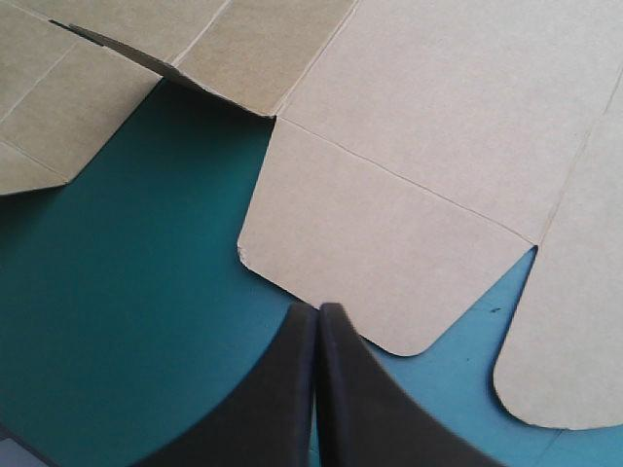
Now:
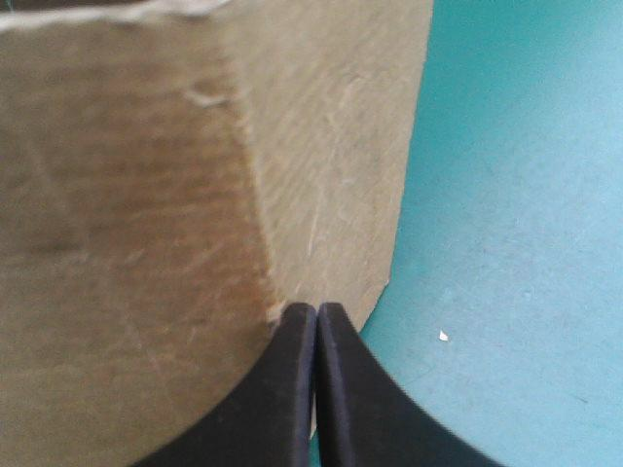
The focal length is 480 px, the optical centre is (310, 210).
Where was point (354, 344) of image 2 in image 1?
on the gripper
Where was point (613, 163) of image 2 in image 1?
out of view
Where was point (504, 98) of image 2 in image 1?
out of view
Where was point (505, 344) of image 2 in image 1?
[424, 67]
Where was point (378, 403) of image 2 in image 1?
on the gripper
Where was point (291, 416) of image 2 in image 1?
on the gripper
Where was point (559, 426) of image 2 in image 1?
[463, 101]
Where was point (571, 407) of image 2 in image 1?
[469, 90]
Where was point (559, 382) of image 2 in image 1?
[460, 79]
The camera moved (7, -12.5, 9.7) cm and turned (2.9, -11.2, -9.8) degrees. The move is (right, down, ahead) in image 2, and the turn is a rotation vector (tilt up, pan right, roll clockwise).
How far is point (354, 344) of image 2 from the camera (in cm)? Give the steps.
In image 1: it moves with the camera, so can't triangulate
Estimated depth ~ 9.6 cm
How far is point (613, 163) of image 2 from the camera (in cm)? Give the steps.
In image 1: out of view, so can't triangulate
Estimated depth ~ 25.7 cm
